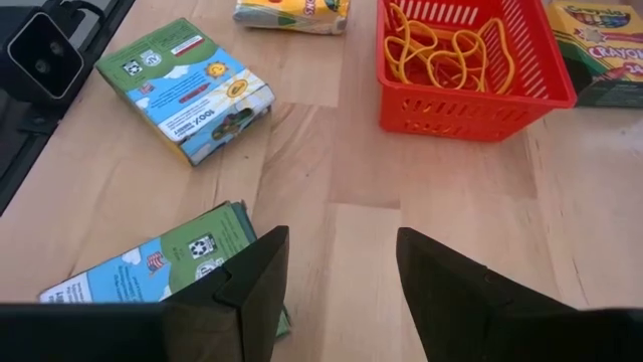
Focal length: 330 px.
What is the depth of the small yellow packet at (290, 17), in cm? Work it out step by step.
True span ≈ 9.4 cm
Endpoints: (233, 17), (347, 17)
Apparent span = 347 − 233 = 114 px
Distance = focal length × true span / apparent span = 330 × 9.4 / 114 = 27.2 cm
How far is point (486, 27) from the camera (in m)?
0.27
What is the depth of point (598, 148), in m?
0.24
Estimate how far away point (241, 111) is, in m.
0.21
